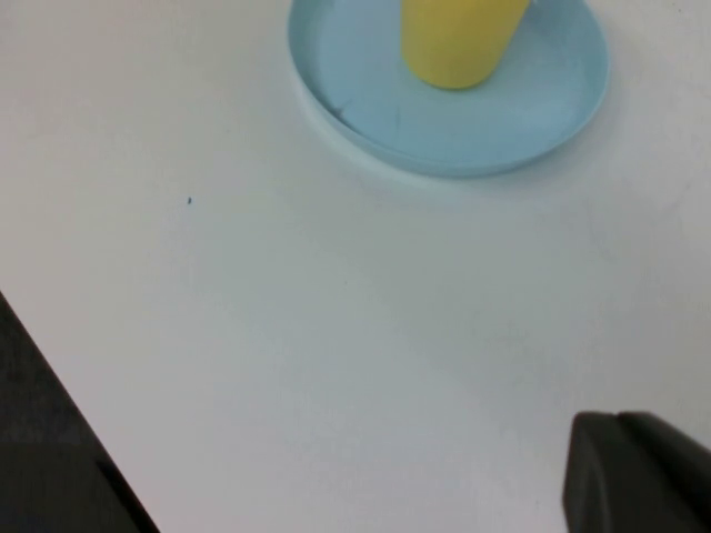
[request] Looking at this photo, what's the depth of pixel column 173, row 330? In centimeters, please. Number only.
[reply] 31.1
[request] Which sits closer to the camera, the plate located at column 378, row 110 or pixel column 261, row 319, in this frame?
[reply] pixel column 261, row 319
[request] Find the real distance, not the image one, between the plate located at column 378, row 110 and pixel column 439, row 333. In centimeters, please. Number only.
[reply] 13.3
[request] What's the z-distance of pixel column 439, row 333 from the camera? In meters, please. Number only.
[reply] 0.315
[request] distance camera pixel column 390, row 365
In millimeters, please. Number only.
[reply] 307
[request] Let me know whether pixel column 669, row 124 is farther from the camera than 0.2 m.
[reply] Yes
